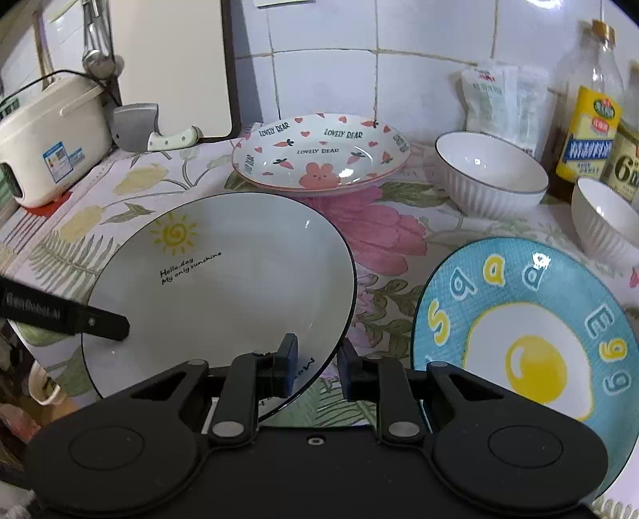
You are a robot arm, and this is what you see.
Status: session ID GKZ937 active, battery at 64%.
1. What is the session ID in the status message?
The session ID is GKZ937.
2. From the camera, how far is the pink bunny plate seen at <319, 156> in centimetres?
33.9
3. What's the as-the-crow-flies distance from the spot at <217, 218> to the cutting board seen at <172, 60> in centimetres?
33.8
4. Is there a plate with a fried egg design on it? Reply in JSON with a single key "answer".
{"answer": "yes"}
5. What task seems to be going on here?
The gripper seems to be about to handle or arrange the dishes on the table, though it isn't clear which one.
6. What's the range from the camera to the blue egg plate seen at <519, 339> in centimetres?
17.2
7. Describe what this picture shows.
A black gripper reaches over a floral tablecloth set with decorated plates, white bowls, bottles and a small white cooker against a tiled wall.
